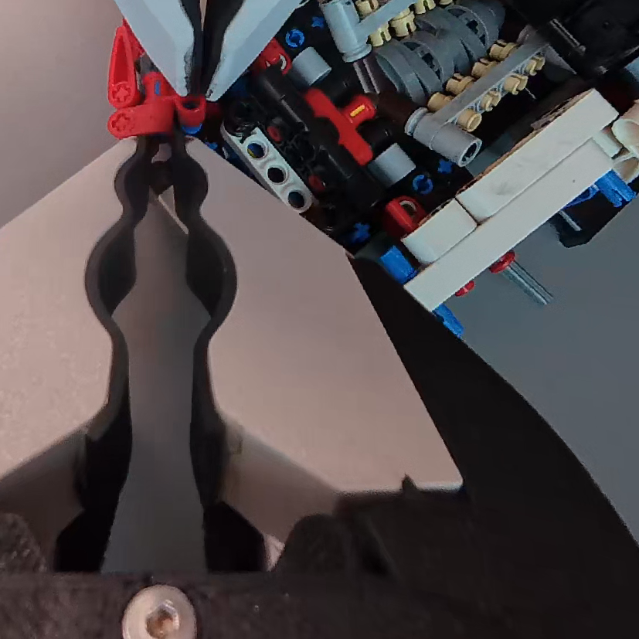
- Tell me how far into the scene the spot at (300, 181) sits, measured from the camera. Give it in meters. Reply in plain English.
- That's 0.153 meters.
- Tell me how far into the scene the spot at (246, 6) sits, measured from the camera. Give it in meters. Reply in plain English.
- That's 0.107 meters.
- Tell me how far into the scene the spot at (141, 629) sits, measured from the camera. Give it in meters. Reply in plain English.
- That's 0.055 meters.
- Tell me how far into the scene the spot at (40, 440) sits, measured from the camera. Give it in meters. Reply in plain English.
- That's 0.067 meters.
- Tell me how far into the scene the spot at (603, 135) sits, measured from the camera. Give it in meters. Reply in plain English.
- That's 0.158 meters.
